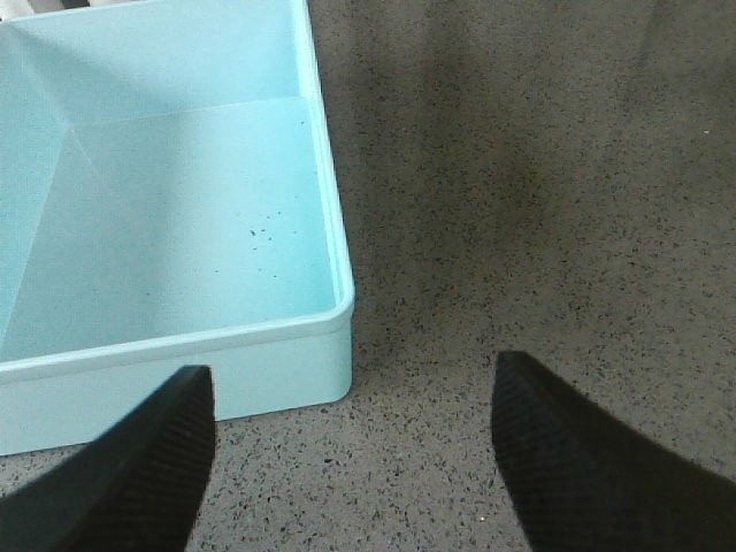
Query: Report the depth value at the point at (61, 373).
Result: Judging by eye, the point at (61, 373) is 24.6 cm from the camera.
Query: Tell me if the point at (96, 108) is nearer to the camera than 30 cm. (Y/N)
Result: N
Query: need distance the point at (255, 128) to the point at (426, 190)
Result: distance from the point at (255, 128) to the point at (426, 190) is roughly 16.3 cm
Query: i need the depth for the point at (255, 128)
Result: The range from the camera to the point at (255, 128) is 48.5 cm.
